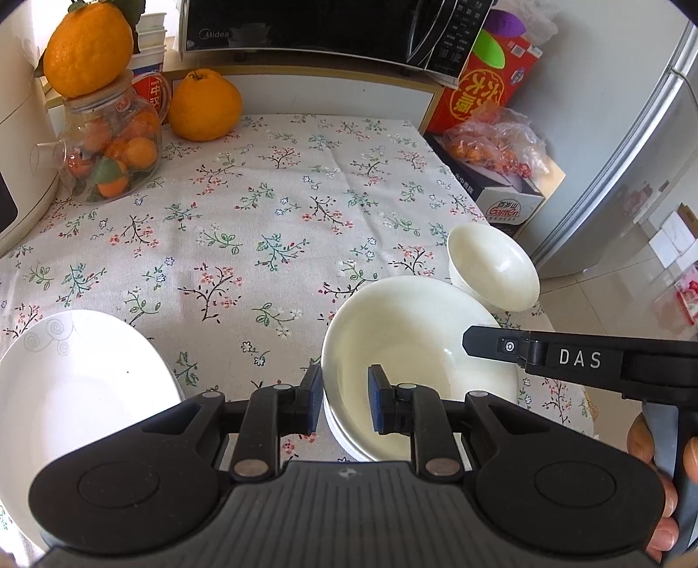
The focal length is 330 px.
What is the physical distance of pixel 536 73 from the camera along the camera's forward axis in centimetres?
61.1

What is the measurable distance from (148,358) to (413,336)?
167mm

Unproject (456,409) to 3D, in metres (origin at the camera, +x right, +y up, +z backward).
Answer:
(0.035, -0.035, -0.094)

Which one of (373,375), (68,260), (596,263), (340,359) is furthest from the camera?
(596,263)

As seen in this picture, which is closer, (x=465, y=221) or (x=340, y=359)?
(x=340, y=359)

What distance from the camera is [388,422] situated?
0.104 metres

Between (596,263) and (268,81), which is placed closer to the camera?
(268,81)

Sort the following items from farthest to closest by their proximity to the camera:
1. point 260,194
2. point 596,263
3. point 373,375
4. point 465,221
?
1. point 596,263
2. point 465,221
3. point 260,194
4. point 373,375

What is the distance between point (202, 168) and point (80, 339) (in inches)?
9.67

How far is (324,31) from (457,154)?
44.0cm

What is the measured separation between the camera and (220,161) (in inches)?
13.74

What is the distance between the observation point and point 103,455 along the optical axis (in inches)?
2.01

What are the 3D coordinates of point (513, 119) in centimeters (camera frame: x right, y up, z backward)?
(39.4, 41.4, -60.6)

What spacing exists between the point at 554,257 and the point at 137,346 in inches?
36.69

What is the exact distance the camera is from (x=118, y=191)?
27.3cm

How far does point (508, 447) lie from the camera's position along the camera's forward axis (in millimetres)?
62

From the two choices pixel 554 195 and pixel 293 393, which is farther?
pixel 554 195

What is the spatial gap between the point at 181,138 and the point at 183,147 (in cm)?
2.2

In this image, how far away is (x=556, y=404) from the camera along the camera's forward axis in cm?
27.7

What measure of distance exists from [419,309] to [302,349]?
0.339 ft

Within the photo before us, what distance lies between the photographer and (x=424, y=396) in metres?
0.097

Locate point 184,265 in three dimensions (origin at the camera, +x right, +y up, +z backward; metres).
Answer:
(-0.142, 0.027, -0.261)

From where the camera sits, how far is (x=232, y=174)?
341 millimetres
